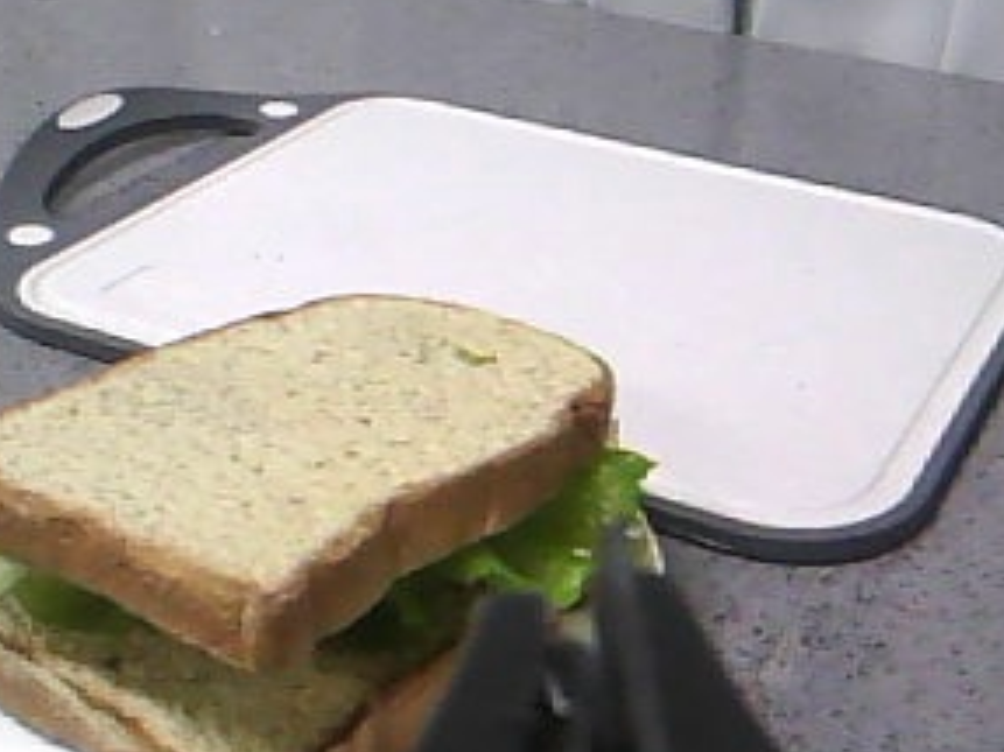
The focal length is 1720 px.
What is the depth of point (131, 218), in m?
0.624
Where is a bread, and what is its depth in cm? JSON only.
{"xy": [239, 480], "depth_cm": 36.4}
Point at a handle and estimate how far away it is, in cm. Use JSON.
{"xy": [29, 225], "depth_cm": 61.5}
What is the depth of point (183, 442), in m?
0.381
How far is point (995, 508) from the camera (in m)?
0.485
